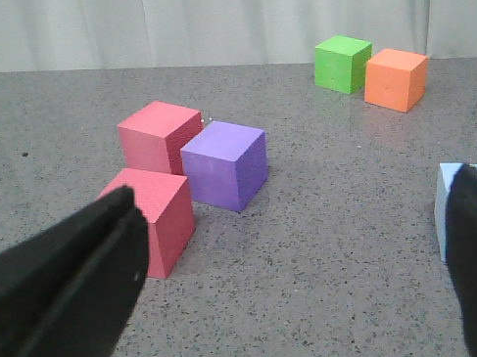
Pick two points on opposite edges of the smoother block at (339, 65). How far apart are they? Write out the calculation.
True size ≈ 7.7 cm
Endpoints: (334, 89), (346, 37)
Size in pixels = √((346 - 334)² + (89 - 37)²) = 53 px
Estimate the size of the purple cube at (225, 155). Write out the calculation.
True size ≈ 8.1 cm
Endpoints: (217, 205), (231, 124)
Size in pixels = √((231 - 217)² + (205 - 124)²) = 82 px
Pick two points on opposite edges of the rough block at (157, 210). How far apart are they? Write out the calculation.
True size ≈ 8.2 cm
Endpoints: (133, 169), (181, 250)
Size in pixels = √((181 - 133)² + (250 - 169)²) = 94 px
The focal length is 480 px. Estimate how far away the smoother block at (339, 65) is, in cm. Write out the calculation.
Distance = focal length × true size / size in pixels = 480 × 7.7 / 53 = 69.7 cm
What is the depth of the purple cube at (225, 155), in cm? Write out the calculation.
Distance = focal length × true size / size in pixels = 480 × 8.1 / 82 = 47.4 cm
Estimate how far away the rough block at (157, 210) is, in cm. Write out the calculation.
Distance = focal length × true size / size in pixels = 480 × 8.2 / 94 = 41.9 cm
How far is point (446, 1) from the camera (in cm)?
73.8
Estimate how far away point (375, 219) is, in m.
0.452
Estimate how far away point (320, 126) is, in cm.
60.6
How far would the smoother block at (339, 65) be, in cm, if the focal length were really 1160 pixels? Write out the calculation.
Distance = focal length × true size / size in pixels = 1160 × 7.7 / 53 = 168.5 cm
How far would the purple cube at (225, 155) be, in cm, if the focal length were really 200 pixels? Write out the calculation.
Distance = focal length × true size / size in pixels = 200 × 8.1 / 82 = 19.8 cm
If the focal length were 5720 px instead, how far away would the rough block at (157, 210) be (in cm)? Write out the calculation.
Distance = focal length × true size / size in pixels = 5720 × 8.2 / 94 = 499.0 cm
